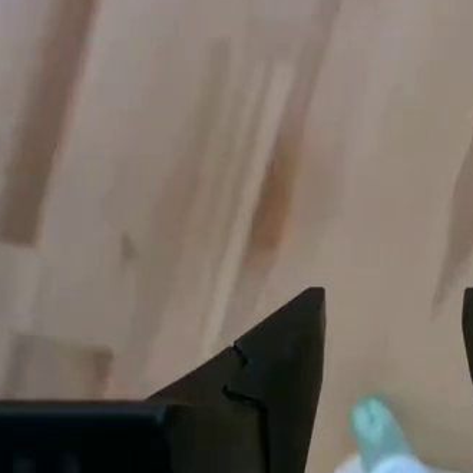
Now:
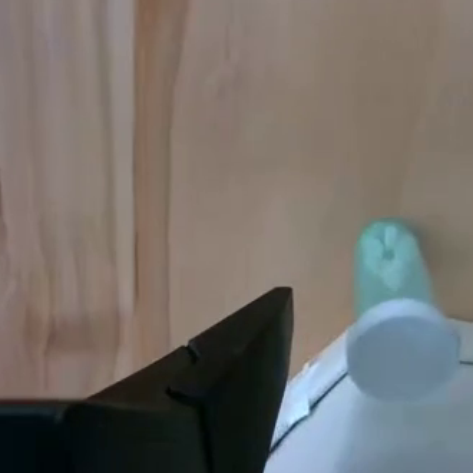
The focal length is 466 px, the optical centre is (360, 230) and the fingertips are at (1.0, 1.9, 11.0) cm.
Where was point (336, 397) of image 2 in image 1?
out of view
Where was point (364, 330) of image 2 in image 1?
out of view
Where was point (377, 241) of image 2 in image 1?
[364, 409]
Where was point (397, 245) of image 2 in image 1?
[378, 413]
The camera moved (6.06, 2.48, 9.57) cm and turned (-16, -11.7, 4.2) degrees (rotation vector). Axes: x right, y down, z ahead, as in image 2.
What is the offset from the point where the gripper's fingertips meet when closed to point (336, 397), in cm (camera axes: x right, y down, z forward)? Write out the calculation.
In image 1: out of view, so can't triangulate
Estimated depth: about 16.3 cm
Right of the camera = (x - centre x) * depth / focal length = (336 - 360) * 16.3 / 466 = -0.8 cm
Down from the camera = (y - centre y) * depth / focal length = (397 - 230) * 16.3 / 466 = 5.8 cm
Offset = (right, down, depth) - fingertips = (-0.8, 5.8, 16.3) - (1.0, 1.9, 11.0) = (-1.8, 3.9, 5.3) cm
Between the fingers? no
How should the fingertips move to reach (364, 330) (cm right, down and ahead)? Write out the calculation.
In image 1: out of view, so can't triangulate
Estimated depth: about 12.3 cm
Right of the camera = (x - centre x) * depth / focal length = (364 - 360) * 12.3 / 466 = 0.1 cm
Down from the camera = (y - centre y) * depth / focal length = (330 - 230) * 12.3 / 466 = 2.6 cm
Offset = (right, down, depth) - fingertips = (0.1, 2.6, 12.3) - (1.0, 1.9, 11.0) = (-0.9, 0.7, 1.3) cm
Between the fingers? maybe
